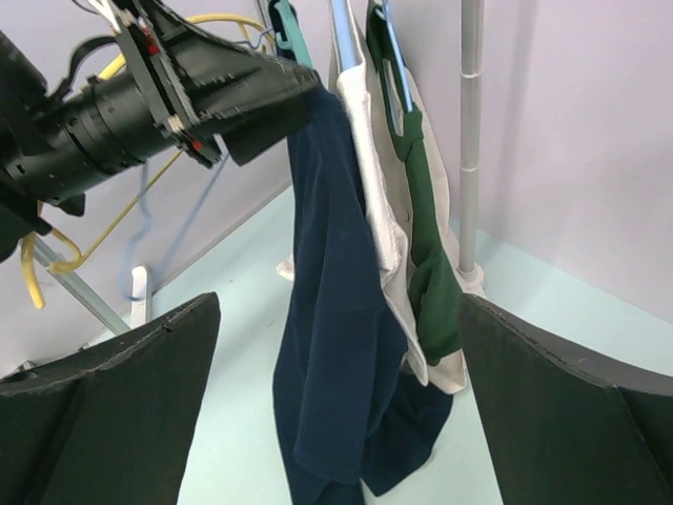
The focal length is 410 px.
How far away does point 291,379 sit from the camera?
1.800 ft

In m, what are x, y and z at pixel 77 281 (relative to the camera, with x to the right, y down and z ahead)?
(-0.371, 0.036, 0.573)

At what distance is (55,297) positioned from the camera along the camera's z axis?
0.743 m

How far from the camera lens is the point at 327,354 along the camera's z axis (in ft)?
1.150

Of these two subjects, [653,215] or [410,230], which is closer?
[410,230]

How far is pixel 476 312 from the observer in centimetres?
13.0

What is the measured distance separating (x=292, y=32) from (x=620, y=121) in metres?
0.379

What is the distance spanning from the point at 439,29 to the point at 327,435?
51.2 centimetres

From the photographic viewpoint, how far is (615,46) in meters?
0.417

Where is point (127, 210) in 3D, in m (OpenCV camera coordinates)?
(-0.389, -0.081, 0.744)

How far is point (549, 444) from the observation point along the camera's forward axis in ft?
0.279

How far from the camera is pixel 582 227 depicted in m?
0.594

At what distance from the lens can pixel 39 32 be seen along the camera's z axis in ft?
1.810

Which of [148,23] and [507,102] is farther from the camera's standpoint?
[507,102]

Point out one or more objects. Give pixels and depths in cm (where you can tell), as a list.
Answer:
- white garment (381, 231): 30.6 cm
- upright pole (470, 137): 46.7 cm
- yellow hanger (58, 267)

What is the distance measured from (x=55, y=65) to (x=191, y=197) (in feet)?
1.053

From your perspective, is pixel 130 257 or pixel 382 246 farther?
pixel 130 257

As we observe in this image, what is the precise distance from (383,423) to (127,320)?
0.548 metres
